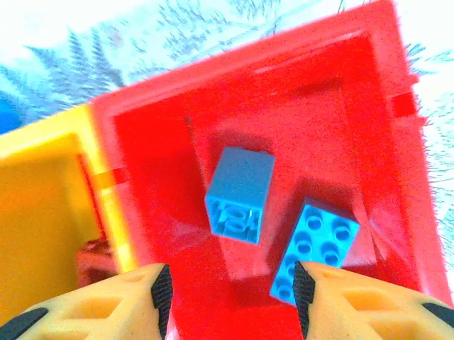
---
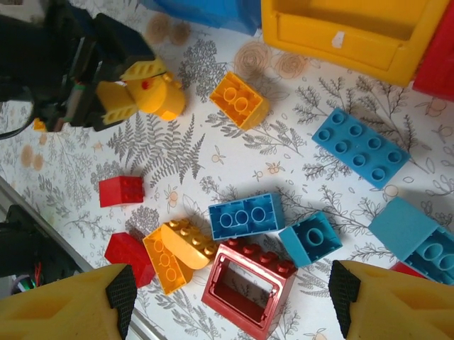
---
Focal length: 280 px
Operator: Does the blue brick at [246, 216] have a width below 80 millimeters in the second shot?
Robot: yes
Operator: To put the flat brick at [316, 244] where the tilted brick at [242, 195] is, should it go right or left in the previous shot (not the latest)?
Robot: left
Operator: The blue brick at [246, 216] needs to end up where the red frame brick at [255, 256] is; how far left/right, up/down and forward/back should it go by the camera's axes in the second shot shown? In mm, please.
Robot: right: 6 millimeters, down: 30 millimeters, back: 20 millimeters
